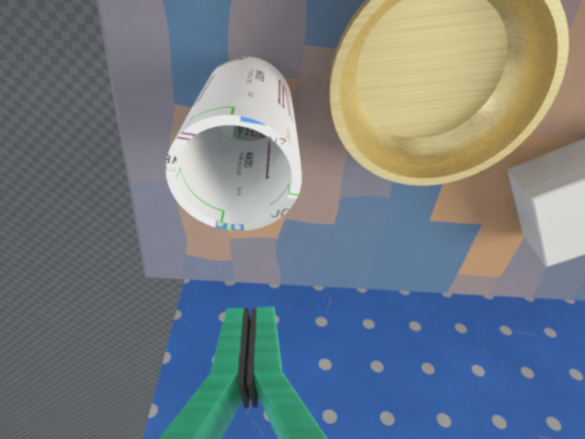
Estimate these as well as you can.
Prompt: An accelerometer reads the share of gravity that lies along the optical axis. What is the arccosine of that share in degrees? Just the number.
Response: 38

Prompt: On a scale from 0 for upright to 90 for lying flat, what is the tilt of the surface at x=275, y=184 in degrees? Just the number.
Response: 2

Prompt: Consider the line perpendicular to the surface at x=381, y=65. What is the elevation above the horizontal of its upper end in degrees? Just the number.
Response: 90

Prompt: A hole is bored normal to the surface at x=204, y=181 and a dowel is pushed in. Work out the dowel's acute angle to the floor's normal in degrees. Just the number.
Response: 88

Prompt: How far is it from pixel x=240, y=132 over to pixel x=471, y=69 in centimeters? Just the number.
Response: 10.4

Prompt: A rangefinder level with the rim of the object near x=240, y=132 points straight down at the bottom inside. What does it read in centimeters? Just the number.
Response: 6.0

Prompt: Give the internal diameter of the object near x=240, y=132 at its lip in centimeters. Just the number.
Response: 3.8

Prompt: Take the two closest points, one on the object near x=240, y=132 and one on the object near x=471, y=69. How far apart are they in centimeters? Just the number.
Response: 1.5

